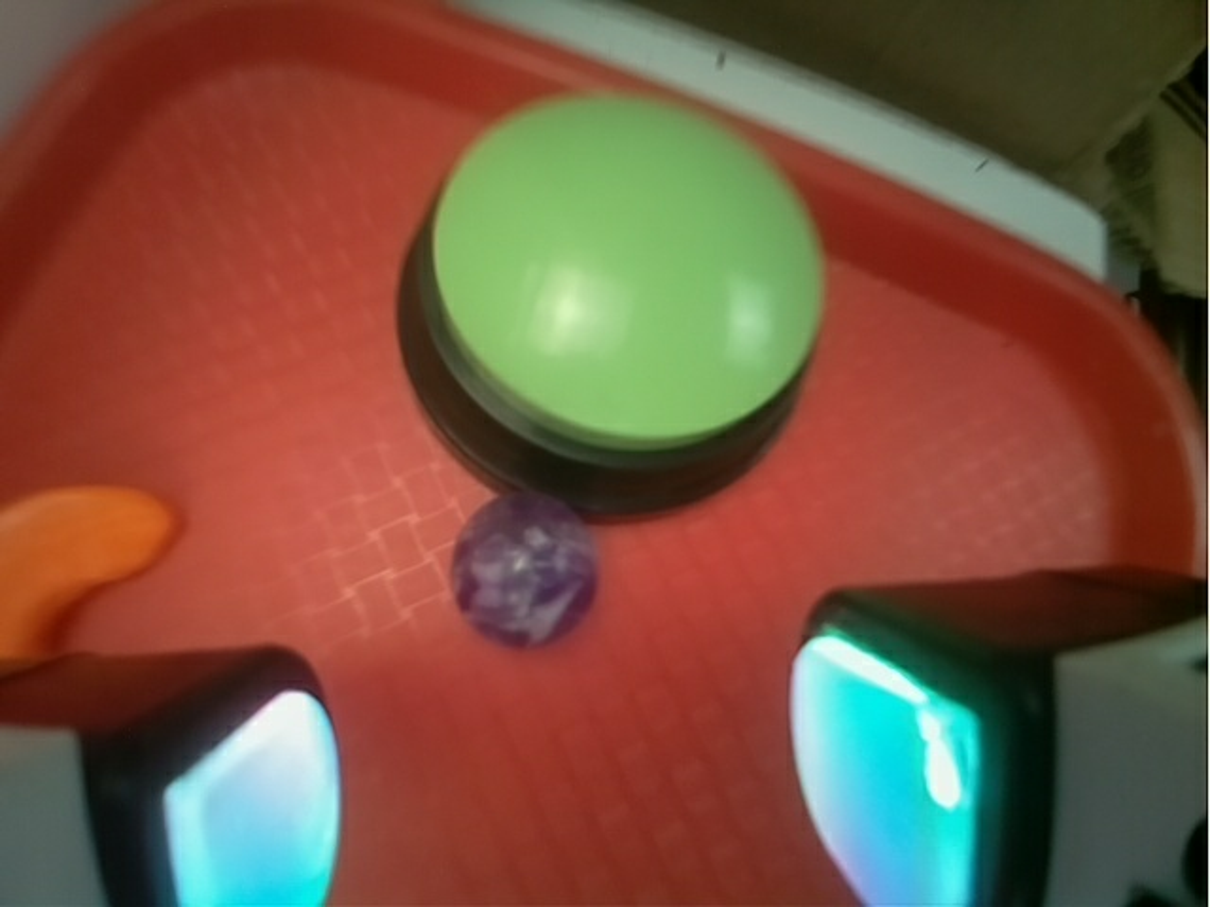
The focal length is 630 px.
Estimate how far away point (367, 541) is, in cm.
12.5
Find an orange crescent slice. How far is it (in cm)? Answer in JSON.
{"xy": [74, 548], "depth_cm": 10.8}
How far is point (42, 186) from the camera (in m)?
0.13
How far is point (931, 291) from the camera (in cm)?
15.6
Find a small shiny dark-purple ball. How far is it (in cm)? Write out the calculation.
Pixel: (528, 569)
Edge pixels: (517, 493), (531, 645)
Apparent span = √((531 − 517)² + (645 − 493)²) = 153 px
Real span ≈ 2.6 cm
Distance from the camera = focal length × real span ÷ apparent span = 630 × 2.6 ÷ 153 = 10.7 cm
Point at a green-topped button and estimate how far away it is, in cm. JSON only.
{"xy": [624, 265], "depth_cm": 10.4}
